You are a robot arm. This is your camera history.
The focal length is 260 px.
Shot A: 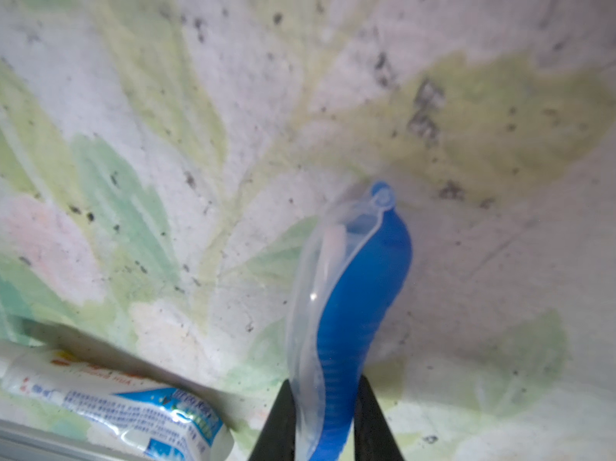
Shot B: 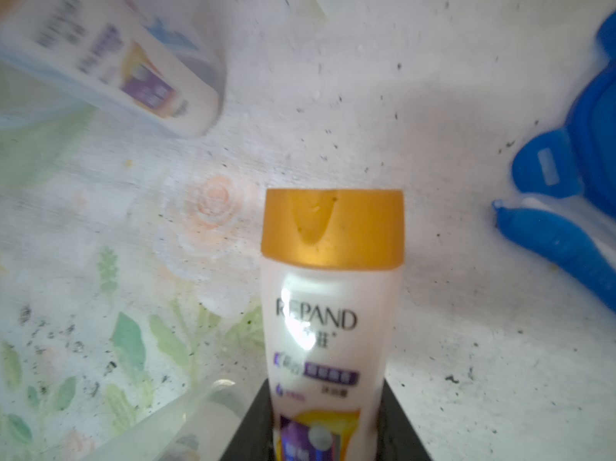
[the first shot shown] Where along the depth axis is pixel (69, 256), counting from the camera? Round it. around 9cm
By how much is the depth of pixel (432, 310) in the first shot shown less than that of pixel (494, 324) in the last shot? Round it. 6cm
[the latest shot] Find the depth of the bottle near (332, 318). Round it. around 7cm
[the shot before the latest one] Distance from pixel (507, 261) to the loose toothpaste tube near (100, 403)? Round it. around 15cm
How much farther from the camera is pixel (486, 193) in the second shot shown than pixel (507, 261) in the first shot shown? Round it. 8cm
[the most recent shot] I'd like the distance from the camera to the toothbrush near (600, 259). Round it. around 11cm
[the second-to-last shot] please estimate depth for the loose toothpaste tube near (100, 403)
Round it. around 10cm
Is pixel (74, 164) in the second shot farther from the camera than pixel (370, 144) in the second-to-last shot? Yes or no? yes
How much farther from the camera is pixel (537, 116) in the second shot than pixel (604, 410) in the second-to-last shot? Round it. 6cm
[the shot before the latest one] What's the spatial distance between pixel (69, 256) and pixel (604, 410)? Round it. around 19cm
